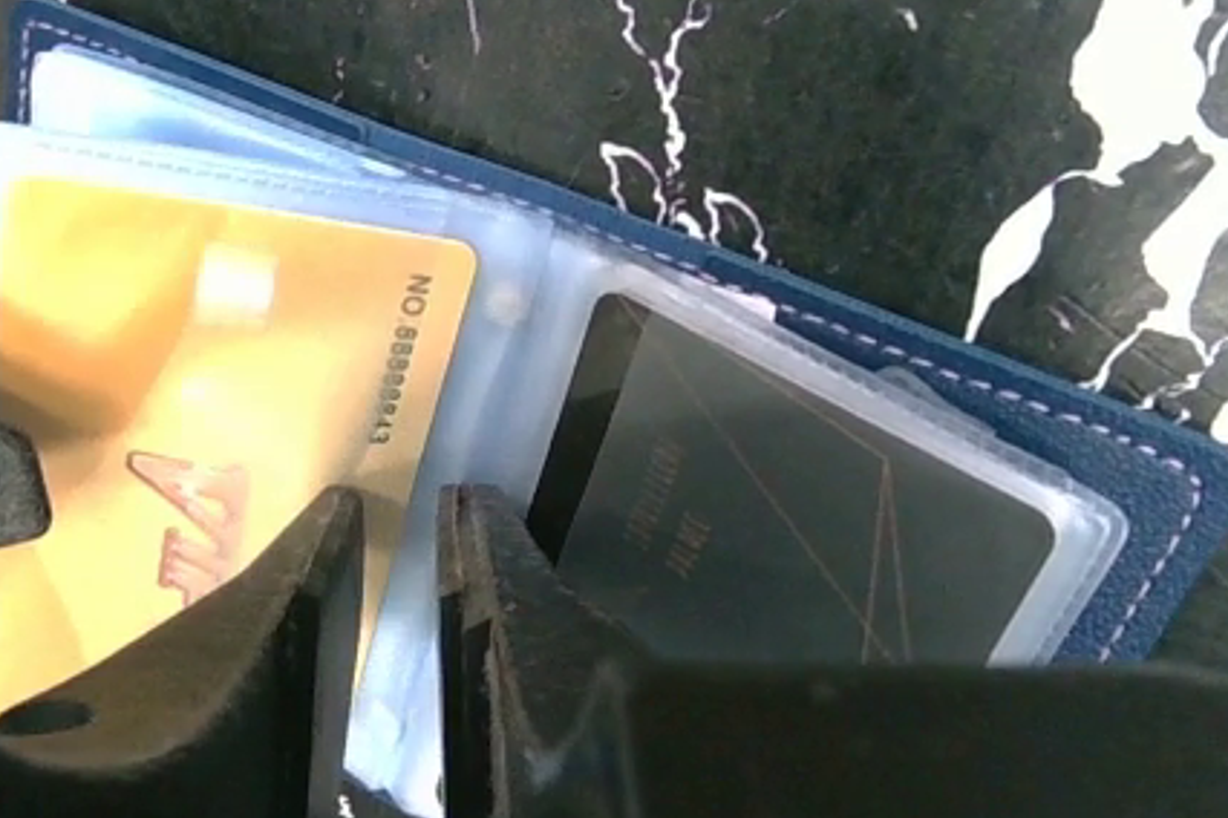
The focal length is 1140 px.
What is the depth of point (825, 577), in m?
0.129
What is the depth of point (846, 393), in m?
0.122
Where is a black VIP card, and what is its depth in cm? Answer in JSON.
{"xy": [736, 517], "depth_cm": 13.1}
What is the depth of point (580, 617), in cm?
9.6
